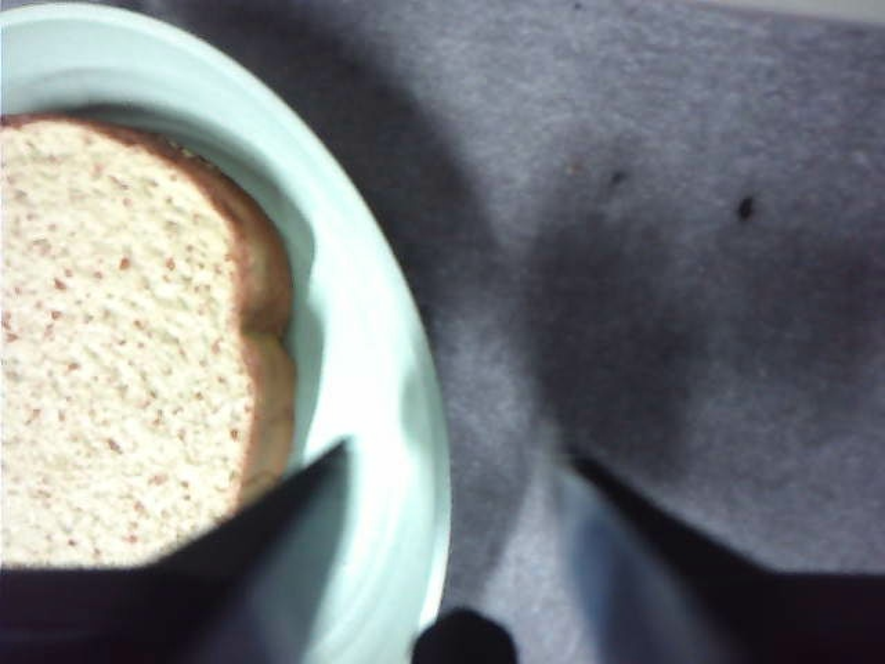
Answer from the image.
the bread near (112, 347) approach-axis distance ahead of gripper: 25 millimetres
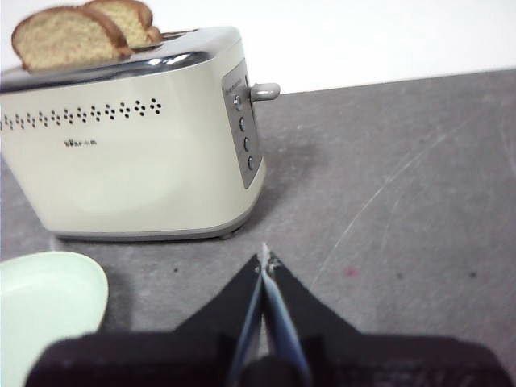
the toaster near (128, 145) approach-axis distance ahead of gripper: 189 millimetres
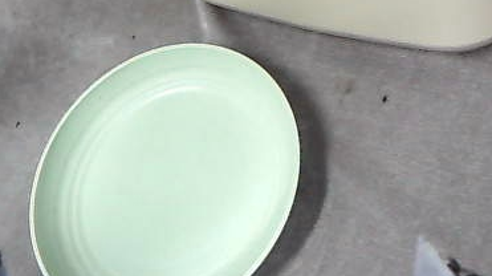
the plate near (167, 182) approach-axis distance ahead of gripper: 259 millimetres
